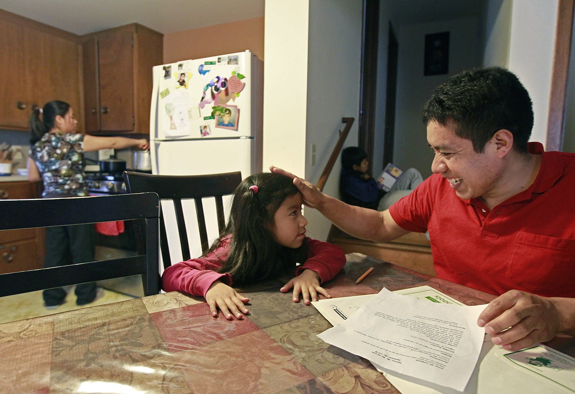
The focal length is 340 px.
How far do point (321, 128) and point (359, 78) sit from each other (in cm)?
119

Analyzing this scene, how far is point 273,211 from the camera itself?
3.35 ft

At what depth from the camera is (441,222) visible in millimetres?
1044

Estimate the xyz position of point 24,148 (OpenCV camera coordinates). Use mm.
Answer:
(-2594, -478, 3357)

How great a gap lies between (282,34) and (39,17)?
8.53 feet

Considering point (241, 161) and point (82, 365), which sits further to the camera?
point (241, 161)

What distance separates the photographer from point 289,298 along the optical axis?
2.58 ft

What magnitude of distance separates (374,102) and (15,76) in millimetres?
3267

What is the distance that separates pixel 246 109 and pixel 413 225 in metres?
1.35

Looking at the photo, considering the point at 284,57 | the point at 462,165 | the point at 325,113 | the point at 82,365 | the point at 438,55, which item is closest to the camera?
the point at 82,365

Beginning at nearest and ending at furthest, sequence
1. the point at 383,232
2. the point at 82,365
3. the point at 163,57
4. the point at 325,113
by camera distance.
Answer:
the point at 82,365 → the point at 383,232 → the point at 325,113 → the point at 163,57

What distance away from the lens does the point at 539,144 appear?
958mm

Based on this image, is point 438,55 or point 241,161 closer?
point 241,161

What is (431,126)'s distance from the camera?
3.00ft

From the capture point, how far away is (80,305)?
2.56 meters

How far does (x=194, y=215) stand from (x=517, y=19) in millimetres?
2137

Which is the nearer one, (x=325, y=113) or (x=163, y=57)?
(x=325, y=113)

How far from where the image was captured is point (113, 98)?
3.42 m

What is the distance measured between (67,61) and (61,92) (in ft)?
1.10

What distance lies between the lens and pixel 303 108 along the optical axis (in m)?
1.89

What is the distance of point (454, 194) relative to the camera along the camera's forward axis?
1.04 m

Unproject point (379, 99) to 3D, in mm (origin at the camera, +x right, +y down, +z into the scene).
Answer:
(1009, -1077, 3738)

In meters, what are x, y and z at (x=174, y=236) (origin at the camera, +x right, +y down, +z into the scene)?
(-0.77, 0.27, 2.32)
